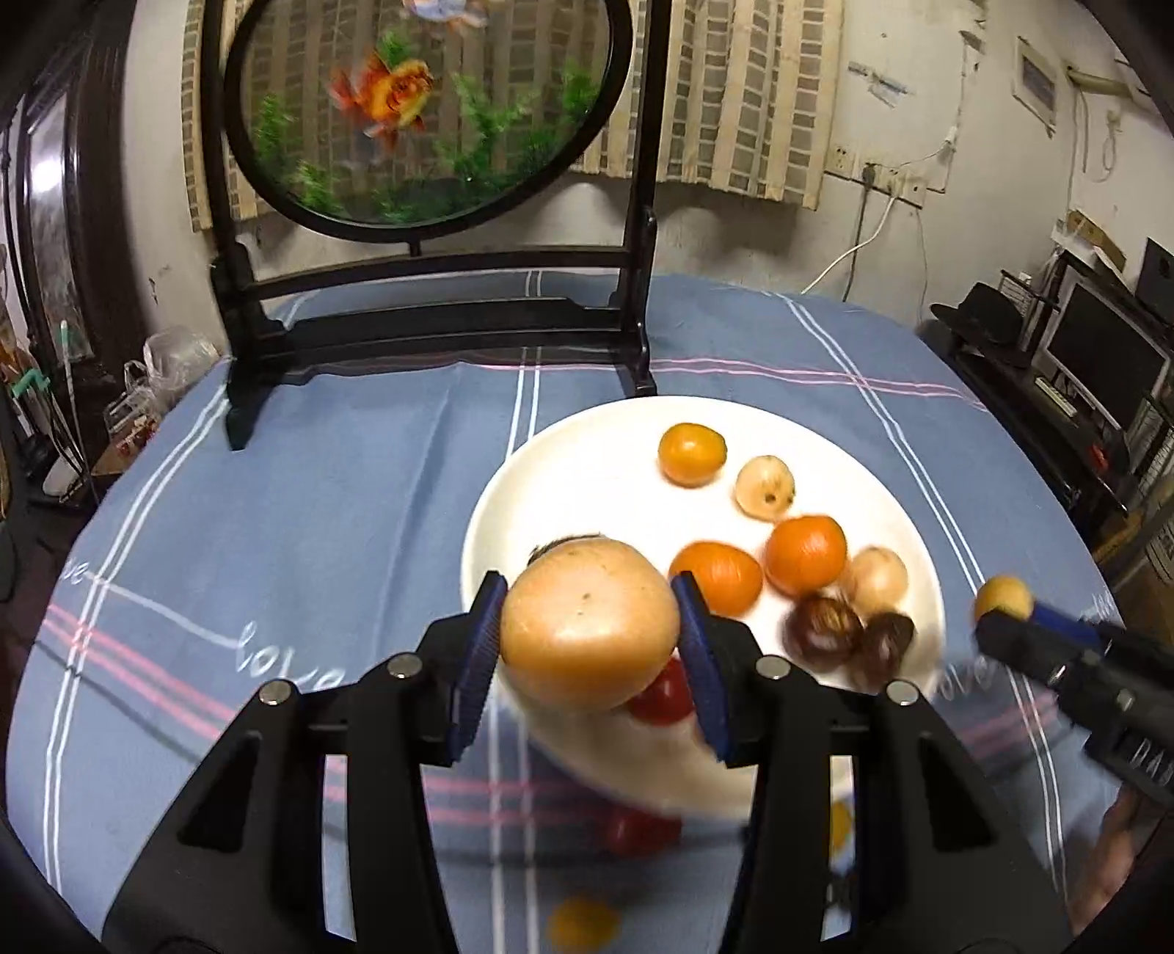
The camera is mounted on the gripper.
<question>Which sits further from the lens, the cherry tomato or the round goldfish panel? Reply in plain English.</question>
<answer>Of the round goldfish panel and the cherry tomato, the one sitting further away is the round goldfish panel.</answer>
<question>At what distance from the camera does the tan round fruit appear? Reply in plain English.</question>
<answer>The range from the camera to the tan round fruit is 9 centimeters.</answer>
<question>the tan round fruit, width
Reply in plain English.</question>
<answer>To grasp the tan round fruit, the gripper must open about 4 centimeters.</answer>
